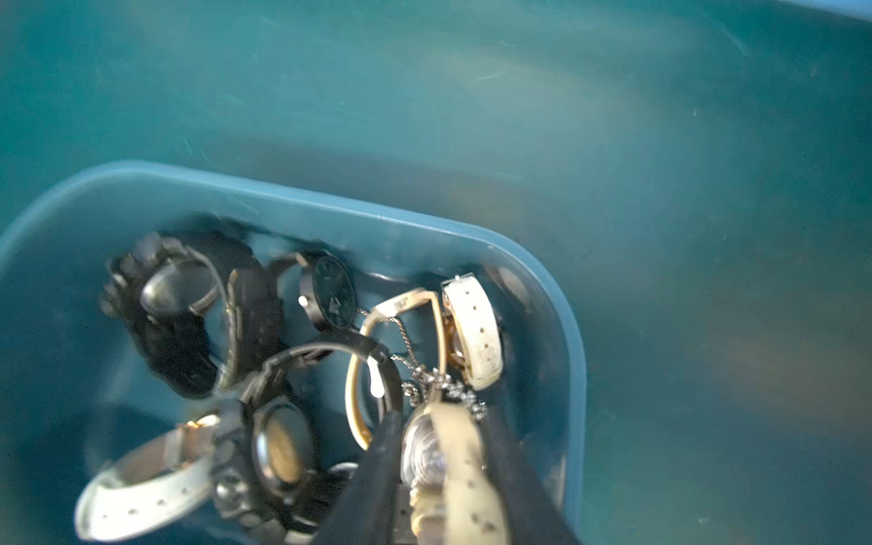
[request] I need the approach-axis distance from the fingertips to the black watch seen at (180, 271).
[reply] 2.8 inches
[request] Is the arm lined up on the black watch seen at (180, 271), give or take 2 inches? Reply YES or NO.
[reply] NO
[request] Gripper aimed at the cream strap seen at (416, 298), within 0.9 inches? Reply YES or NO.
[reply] YES
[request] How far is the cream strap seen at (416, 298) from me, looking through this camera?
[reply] 6.0 inches
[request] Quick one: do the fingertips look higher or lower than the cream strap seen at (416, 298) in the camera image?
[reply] lower
